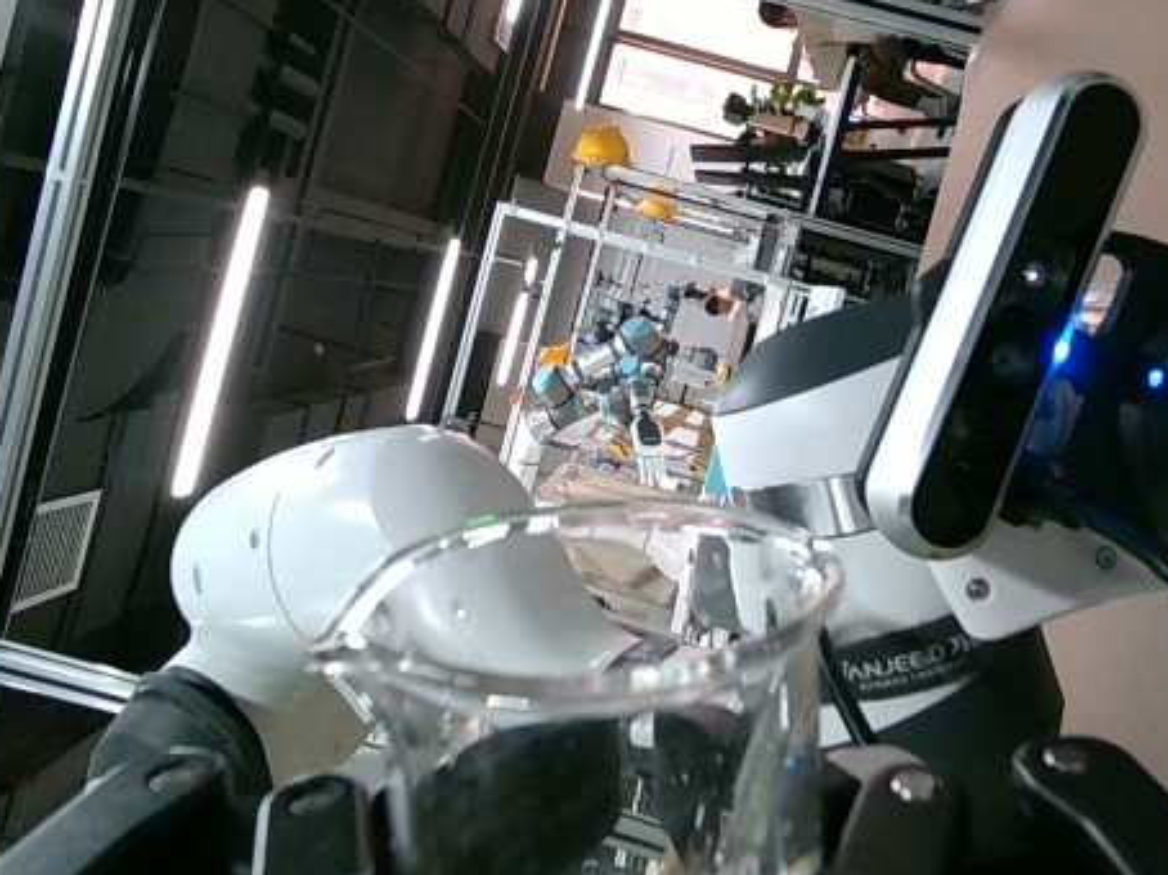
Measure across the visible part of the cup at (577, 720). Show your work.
True size ≈ 4.7 cm
Edge pixels: (369, 720), (816, 720)
Apparent size = 816 − 369 = 447 px
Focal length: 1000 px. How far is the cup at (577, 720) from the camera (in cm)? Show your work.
Depth = focal length × true size / apparent size = 1000 × 4.7 / 447 = 10.5 cm
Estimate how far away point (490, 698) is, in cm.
9.5
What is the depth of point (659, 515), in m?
0.14
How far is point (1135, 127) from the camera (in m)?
0.17
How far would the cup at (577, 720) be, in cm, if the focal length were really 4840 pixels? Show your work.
Depth = focal length × true size / apparent size = 4840 × 4.7 / 447 = 50.9 cm
